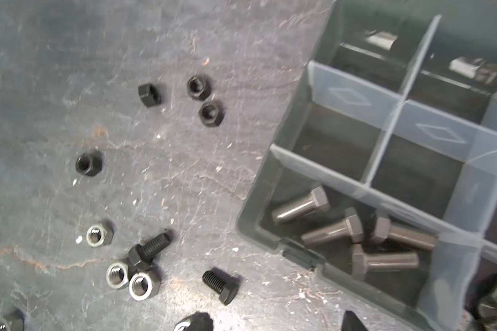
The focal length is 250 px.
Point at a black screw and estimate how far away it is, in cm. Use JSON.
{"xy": [225, 287], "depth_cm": 21.1}
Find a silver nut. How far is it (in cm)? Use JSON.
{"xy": [145, 282], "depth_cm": 24.0}
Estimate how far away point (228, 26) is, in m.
0.266
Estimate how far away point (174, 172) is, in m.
0.253
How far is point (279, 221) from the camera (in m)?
0.214
